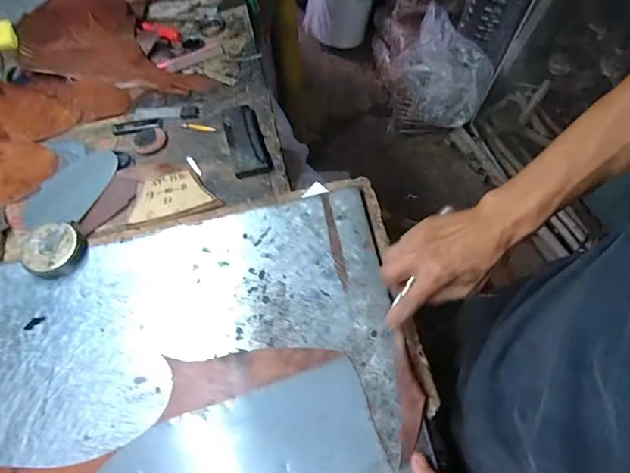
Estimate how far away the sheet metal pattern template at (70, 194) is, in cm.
67.4
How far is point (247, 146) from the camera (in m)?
0.699
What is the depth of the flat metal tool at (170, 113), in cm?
76.0
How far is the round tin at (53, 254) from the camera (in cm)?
59.4
